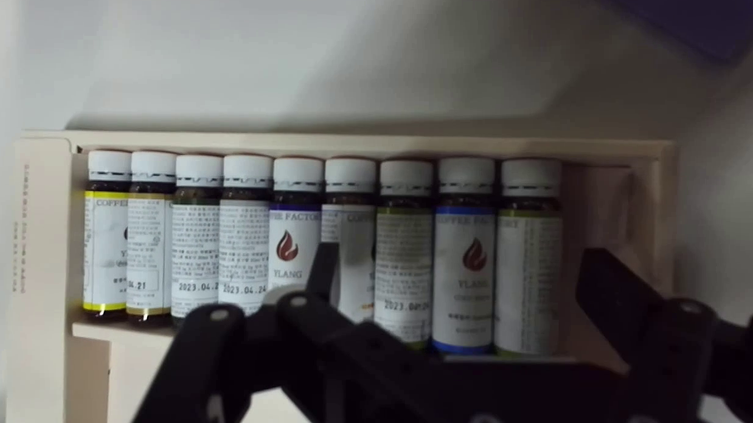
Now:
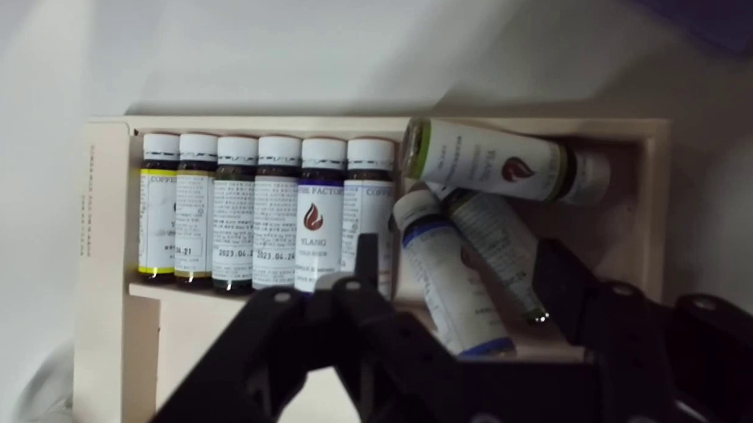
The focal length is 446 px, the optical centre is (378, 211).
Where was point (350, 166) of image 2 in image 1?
[328, 188]
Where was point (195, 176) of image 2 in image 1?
[150, 200]
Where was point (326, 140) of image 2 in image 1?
[301, 160]
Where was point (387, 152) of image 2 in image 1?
[369, 173]
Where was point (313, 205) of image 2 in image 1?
[287, 232]
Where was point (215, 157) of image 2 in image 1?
[173, 178]
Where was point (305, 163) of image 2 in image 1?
[277, 185]
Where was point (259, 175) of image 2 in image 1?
[224, 199]
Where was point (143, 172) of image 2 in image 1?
[87, 194]
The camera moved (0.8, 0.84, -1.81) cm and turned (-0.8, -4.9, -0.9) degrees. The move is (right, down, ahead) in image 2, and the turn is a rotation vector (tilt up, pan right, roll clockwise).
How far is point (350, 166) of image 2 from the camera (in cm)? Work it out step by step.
Match in image 1: (328, 188)
Lens distortion: small
Without the rotation = (328, 188) rotated by (0.8, 4.9, 0.9) degrees = (367, 181)
Shift in x = 367 - 350 = 17 px
Pixels from centre = 367 - 378 = -11 px
Depth = (focal length · move right - pixels from centre · move ahead) / shift = (446 · 0.8 - (-11) · (-1.81)) / 17 = (356.8 - 19.91) / 17 = 336.89 / 17 = 19.8 cm
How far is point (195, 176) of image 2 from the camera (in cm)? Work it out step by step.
Match in image 1: (150, 200)
Lens distortion: small
Without the rotation = (150, 200) rotated by (0.8, 4.9, 0.9) degrees = (196, 191)
Shift in y = 191 - 176 = 15 px
Pixels from centre = 191 - 211 = -20 px
Depth = (focal length · move down - pixels from centre · move ahead) / shift = (446 · 0.84 - (-20) · (-1.81)) / 15 = (374.64 - 36.2) / 15 = 338.44 / 15 = 22.6 cm
